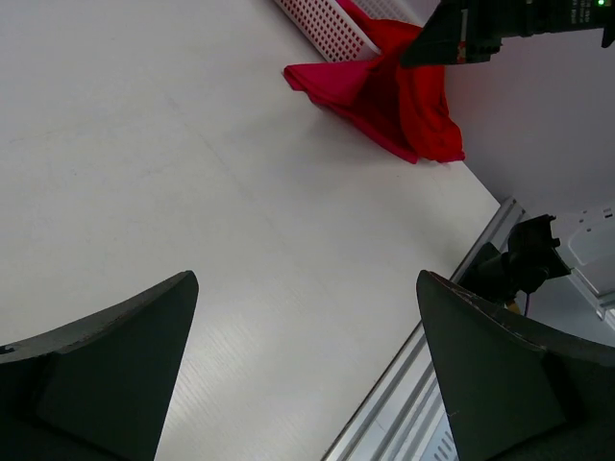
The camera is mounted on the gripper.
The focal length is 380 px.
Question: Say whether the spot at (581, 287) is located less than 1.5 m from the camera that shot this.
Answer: yep

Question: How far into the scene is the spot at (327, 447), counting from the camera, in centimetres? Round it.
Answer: 39

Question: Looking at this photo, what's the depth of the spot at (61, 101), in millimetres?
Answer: 422

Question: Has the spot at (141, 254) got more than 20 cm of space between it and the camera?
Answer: yep

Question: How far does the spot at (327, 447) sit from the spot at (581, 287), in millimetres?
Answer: 703

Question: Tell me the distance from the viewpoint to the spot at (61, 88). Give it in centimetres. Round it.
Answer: 43

